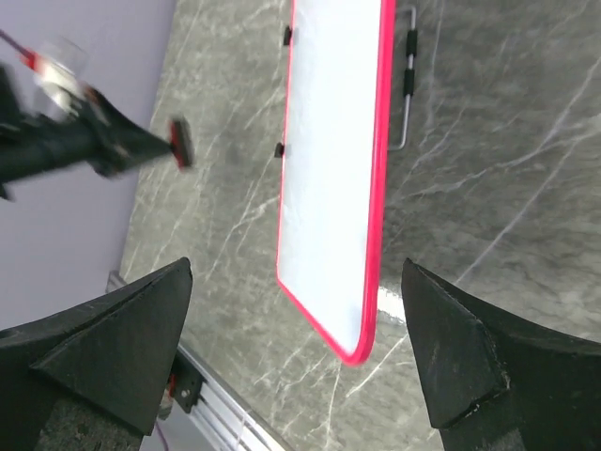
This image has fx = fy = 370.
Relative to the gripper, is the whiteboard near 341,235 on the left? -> no
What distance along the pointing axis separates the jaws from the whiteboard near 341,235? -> 1.9in
